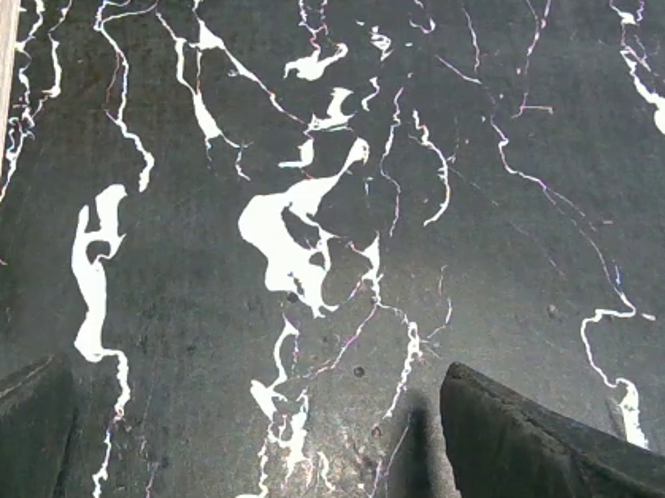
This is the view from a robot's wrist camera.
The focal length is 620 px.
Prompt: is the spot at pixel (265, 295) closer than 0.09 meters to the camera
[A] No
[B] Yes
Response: A

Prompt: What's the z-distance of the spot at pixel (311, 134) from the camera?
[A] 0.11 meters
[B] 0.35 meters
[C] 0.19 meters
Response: C

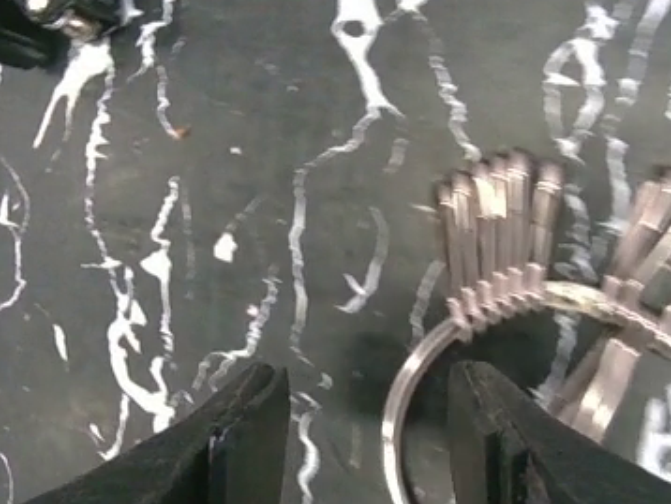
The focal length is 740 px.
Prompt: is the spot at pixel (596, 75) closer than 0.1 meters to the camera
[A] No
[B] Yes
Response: A

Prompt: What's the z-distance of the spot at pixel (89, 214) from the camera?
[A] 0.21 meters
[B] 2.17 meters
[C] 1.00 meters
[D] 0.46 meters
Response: A

